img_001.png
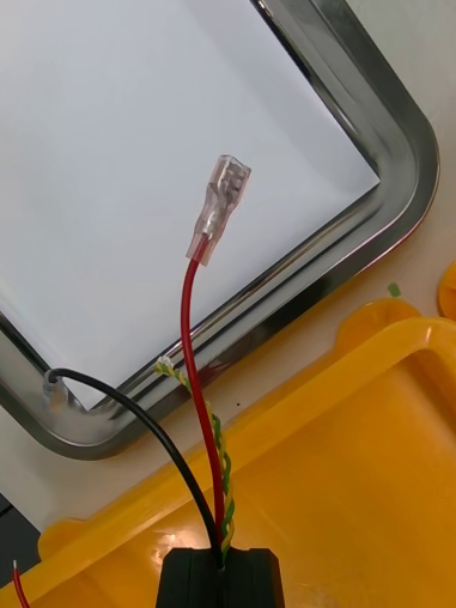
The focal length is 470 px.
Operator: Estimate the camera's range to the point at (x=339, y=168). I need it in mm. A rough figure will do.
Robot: 244 millimeters
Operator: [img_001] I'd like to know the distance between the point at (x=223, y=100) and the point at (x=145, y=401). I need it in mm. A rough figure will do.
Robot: 163 millimeters
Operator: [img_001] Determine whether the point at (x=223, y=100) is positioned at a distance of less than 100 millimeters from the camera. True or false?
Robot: false
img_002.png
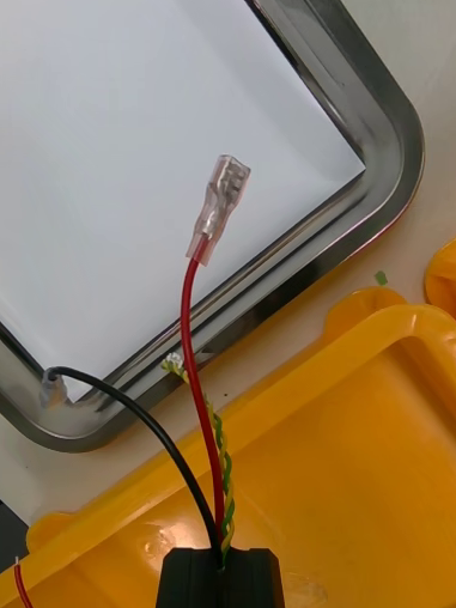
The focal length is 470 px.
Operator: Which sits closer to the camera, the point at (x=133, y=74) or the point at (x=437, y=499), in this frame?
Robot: the point at (x=133, y=74)
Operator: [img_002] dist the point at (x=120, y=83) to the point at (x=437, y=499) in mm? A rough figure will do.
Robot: 300 millimeters
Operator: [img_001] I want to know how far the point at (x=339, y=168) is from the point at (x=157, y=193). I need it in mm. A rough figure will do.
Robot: 94 millimeters
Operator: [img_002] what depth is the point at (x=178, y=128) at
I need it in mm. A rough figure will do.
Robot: 243 millimeters
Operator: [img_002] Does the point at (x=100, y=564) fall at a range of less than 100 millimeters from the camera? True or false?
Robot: false
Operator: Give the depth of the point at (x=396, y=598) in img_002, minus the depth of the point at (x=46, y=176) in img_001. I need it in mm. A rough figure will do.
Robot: 53 millimeters
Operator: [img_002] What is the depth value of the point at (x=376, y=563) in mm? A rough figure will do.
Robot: 301 millimeters
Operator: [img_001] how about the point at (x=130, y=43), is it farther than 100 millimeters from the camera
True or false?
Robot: true
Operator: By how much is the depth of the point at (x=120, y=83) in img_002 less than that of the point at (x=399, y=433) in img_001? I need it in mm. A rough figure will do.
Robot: 37 millimeters
